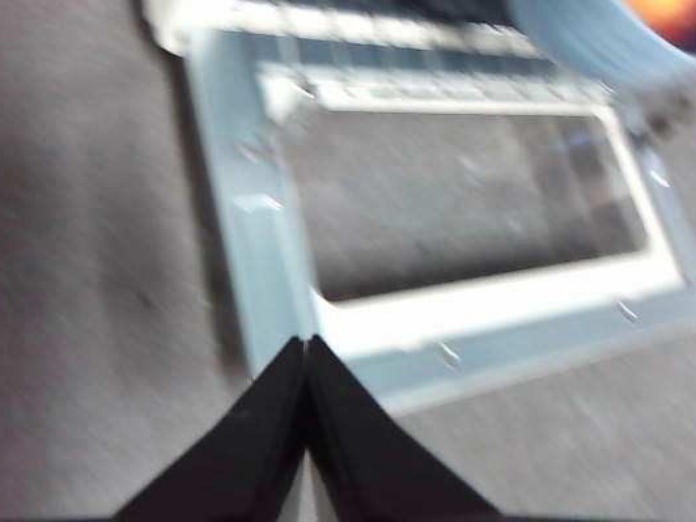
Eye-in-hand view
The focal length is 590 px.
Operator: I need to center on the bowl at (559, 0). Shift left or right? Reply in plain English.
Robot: Horizontally, the bowl at (559, 0) is offset from the gripper to the right.
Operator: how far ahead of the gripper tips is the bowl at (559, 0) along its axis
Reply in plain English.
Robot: Measured along the approach axis, the fingertips are short of the bowl at (559, 0) by 7.7 inches.
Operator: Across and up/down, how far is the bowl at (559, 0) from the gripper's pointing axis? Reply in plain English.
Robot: The in-plane displacement from the gripper axis to the bowl at (559, 0) amounts to 4.7 inches to the right and 2.5 inches up.
